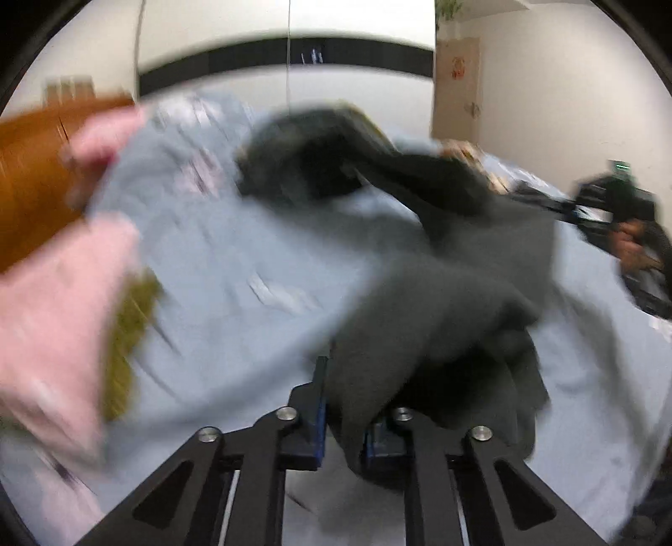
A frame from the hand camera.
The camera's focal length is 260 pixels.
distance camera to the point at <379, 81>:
128.5cm
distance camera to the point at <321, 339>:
22.7cm
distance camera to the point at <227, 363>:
20.6cm
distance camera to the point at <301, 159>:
42.9cm
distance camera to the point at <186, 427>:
15.4cm
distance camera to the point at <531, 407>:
15.2cm
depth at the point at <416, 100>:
139.9cm
